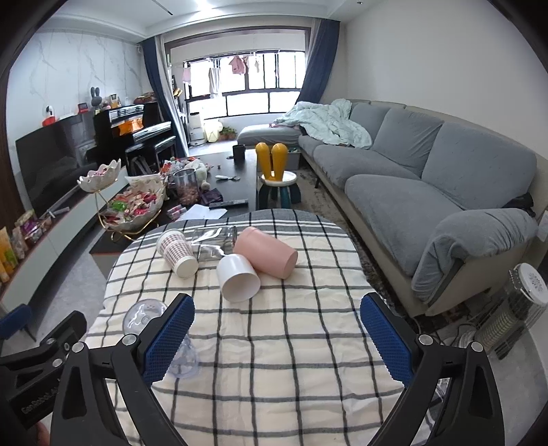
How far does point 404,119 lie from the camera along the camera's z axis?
4.329ft

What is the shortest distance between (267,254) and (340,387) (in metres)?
0.252

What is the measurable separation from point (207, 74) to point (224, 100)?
2.582ft

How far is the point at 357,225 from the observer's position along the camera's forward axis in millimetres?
1097

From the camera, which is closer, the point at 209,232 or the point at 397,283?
the point at 209,232

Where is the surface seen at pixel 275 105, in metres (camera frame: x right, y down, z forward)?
(-0.041, -2.975, 4.184)

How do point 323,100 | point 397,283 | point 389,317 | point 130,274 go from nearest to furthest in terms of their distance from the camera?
point 389,317
point 130,274
point 397,283
point 323,100

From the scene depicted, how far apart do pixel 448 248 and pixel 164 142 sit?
312.4cm

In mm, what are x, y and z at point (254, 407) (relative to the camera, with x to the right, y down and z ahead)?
(-30, 224, 208)

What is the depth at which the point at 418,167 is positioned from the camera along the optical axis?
1.217 meters

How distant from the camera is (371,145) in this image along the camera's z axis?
172.1cm

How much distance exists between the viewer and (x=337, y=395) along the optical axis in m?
0.217

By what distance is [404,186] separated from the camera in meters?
0.981

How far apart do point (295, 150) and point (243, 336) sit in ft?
7.657

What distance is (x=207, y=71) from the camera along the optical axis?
10.632 ft

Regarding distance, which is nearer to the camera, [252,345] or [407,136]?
[252,345]

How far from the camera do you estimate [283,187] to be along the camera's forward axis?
58.01 inches

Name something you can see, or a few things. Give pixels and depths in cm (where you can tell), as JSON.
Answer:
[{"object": "small table", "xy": [308, 343], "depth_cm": 29.0}, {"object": "heater", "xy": [514, 308]}, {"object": "grey sofa", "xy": [427, 178], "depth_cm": 109.2}]
